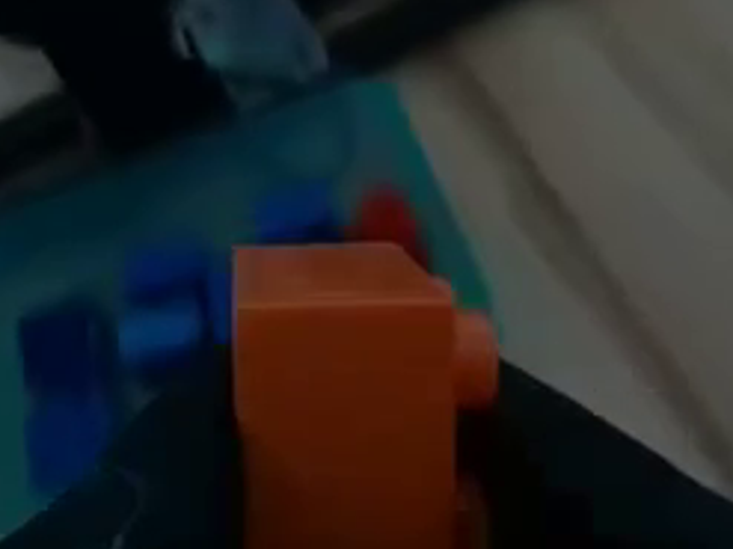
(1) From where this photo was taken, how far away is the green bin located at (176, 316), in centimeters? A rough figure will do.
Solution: 35 cm.
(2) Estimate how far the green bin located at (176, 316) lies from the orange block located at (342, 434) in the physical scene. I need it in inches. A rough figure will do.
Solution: 11 in.
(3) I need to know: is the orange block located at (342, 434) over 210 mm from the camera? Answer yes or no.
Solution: No.
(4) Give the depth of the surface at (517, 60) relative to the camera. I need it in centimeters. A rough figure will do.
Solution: 42 cm.
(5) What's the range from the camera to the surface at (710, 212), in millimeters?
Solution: 363 mm.
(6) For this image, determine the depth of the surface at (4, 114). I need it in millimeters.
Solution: 464 mm.
